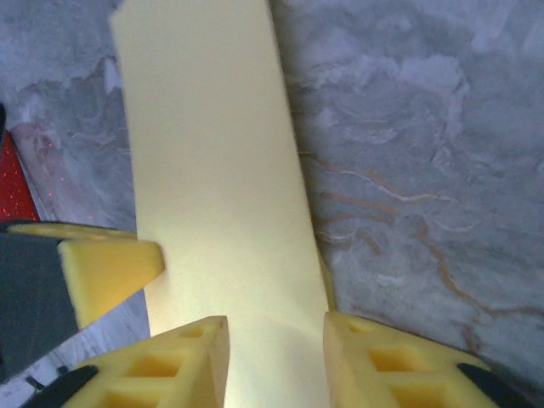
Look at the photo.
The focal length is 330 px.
> How far left/right, up/down and in/out from the fingertips is the yellow paper at (222, 203)? Answer in a sentence.
Getting the fingertips onto the yellow paper at (222, 203) requires moving 2.0 cm to the left, 2.0 cm up and 4.2 cm forward.
